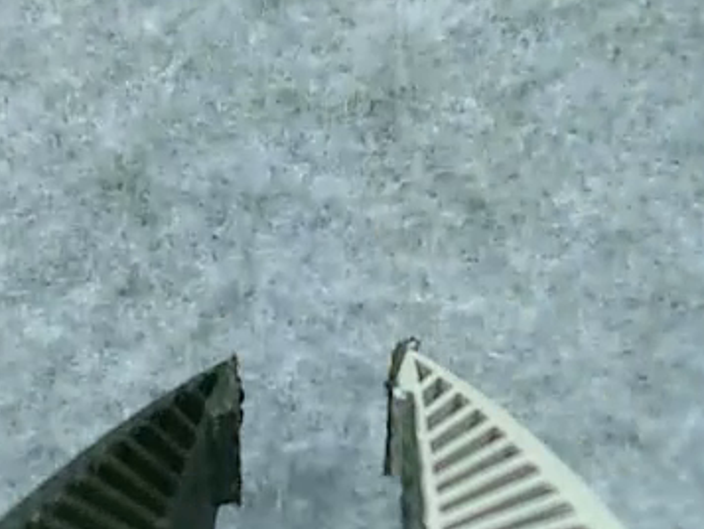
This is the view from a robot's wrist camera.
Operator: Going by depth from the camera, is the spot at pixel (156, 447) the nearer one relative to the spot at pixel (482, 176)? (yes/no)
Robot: yes
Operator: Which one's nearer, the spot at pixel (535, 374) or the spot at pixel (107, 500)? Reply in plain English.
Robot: The spot at pixel (107, 500) is nearer the lens.
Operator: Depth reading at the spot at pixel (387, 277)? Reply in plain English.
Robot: It's 13.7 centimeters away.
